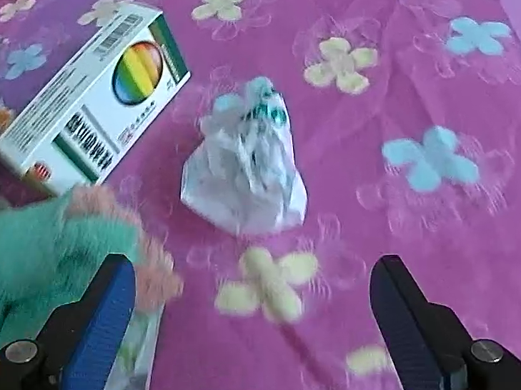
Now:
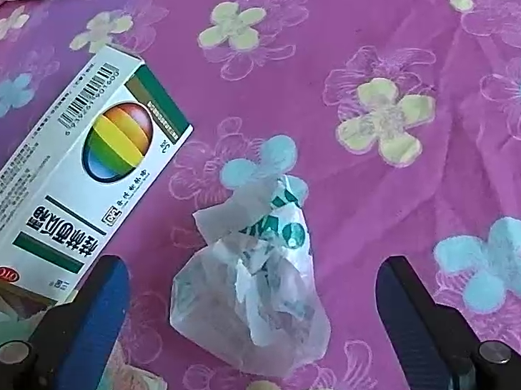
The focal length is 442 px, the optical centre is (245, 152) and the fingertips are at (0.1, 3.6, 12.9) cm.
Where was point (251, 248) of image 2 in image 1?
[246, 132]
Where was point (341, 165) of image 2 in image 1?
[308, 95]
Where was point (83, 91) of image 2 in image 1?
[112, 33]
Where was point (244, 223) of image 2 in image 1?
[242, 112]
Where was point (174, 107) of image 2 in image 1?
[179, 55]
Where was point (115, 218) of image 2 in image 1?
[127, 140]
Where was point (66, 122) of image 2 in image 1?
[100, 52]
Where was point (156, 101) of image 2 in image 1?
[168, 46]
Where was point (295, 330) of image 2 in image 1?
[280, 194]
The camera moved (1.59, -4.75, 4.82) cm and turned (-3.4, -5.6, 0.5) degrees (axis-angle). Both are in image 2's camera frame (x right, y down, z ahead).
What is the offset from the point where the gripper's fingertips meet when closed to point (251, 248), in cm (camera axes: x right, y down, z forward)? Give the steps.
In image 1: (246, 132)
Lens distortion: small
Without the rotation = (246, 132) rotated by (3.4, 5.6, -0.5) degrees = (289, 105)
Shift in y = 105 - 248 = -143 px
Pixels from centre = 105 - 152 = -47 px
Depth = (focal length · move down - pixels from centre · move ahead) / shift = (442 · (-4.75) - (-47) · 4.82) / (-143) = (-2099.5 - (-226.54)) / (-143) = -1872.96 / (-143) = 13.1 cm
Right of the camera = (x - centre x) · depth / focal length = (251 - 245) · 13.1 / 442 = 0.2 cm
Down from the camera = (y - centre y) · depth / focal length = (248 - 152) · 13.1 / 442 = 2.8 cm
From the fingertips = (right, down, depth) - fingertips = (0.2, 2.8, 13.1) - (0.1, 3.6, 12.9) = (0.1, -0.8, 0.2) cm
If I closed now, would that point be between the fingertips? yes
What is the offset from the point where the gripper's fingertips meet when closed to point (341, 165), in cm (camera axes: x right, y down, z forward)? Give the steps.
In image 1: (308, 95)
Lens distortion: small
Without the rotation = (308, 95) rotated by (3.4, 5.6, -0.5) degrees = (353, 66)
Shift in y = 66 - 165 = -99 px
Pixels from centre = 66 - 152 = -86 px
Depth = (focal length · move down - pixels from centre · move ahead) / shift = (442 · (-4.75) - (-86) · 4.82) / (-99) = (-2099.5 - (-414.52)) / (-99) = -1684.98 / (-99) = 17.0 cm
Right of the camera = (x - centre x) · depth / focal length = (341 - 245) · 17.0 / 442 = 3.7 cm
Down from the camera = (y - centre y) · depth / focal length = (165 - 152) · 17.0 / 442 = 0.5 cm
From the fingertips = (right, down, depth) - fingertips = (3.7, 0.5, 17.0) - (0.1, 3.6, 12.9) = (3.6, -3.1, 4.1) cm
If I closed now, would that point be between the fingertips? no
